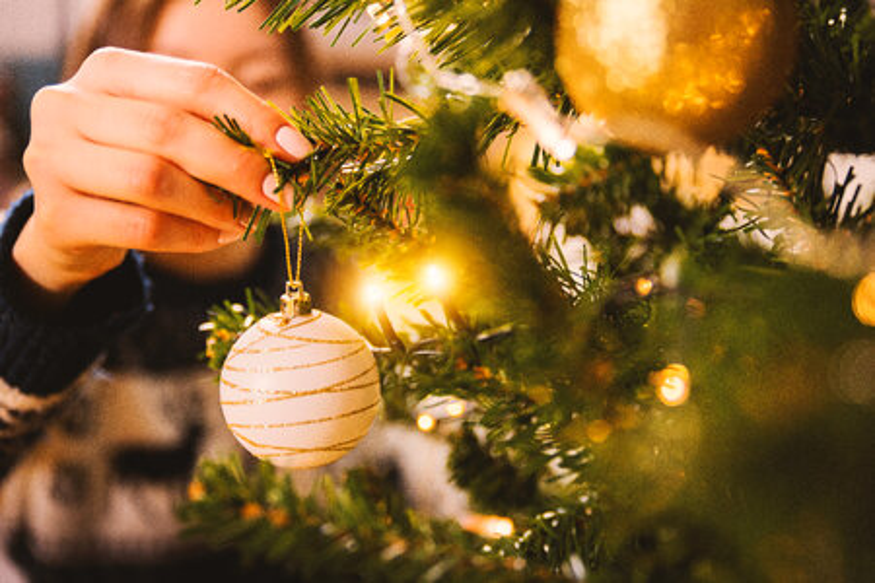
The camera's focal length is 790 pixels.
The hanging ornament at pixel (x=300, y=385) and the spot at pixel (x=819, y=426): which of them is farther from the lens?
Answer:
hanging ornament at pixel (x=300, y=385)
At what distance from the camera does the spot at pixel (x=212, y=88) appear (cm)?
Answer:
31.6
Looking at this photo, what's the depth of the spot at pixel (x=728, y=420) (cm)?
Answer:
16.3
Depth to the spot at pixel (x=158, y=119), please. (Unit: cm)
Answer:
32.4
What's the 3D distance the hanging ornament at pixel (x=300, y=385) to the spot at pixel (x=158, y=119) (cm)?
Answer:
12.9
